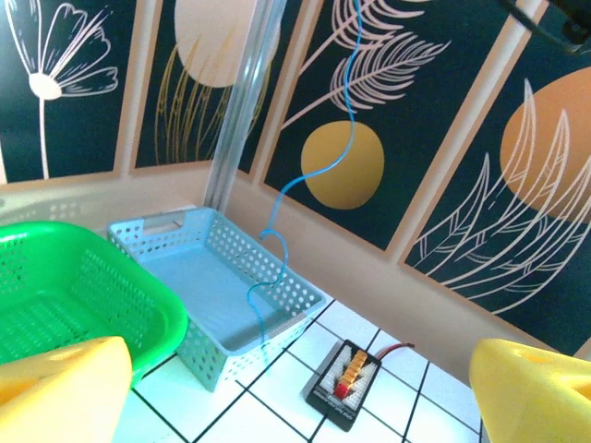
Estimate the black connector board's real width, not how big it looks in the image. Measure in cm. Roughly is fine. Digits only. 6
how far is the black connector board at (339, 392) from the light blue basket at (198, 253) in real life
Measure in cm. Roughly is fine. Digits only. 35
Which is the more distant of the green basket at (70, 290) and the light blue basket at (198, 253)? light blue basket
